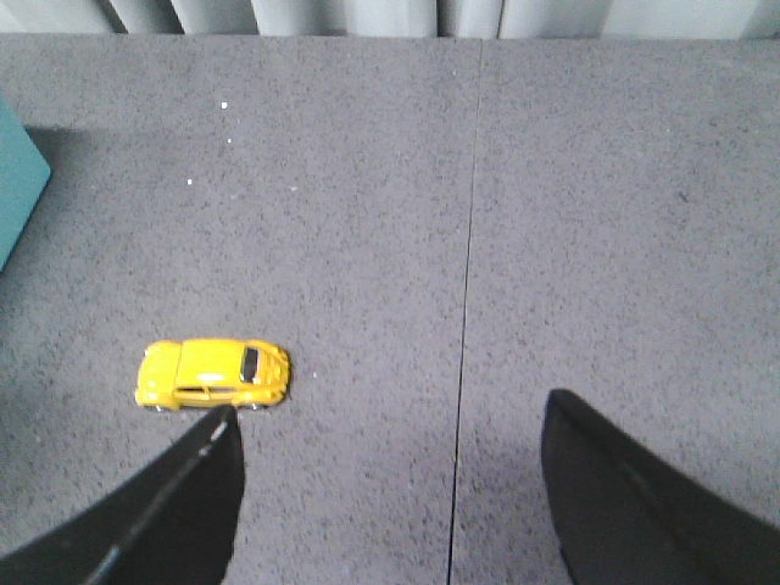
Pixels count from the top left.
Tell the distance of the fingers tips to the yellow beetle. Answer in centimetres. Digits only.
31.1
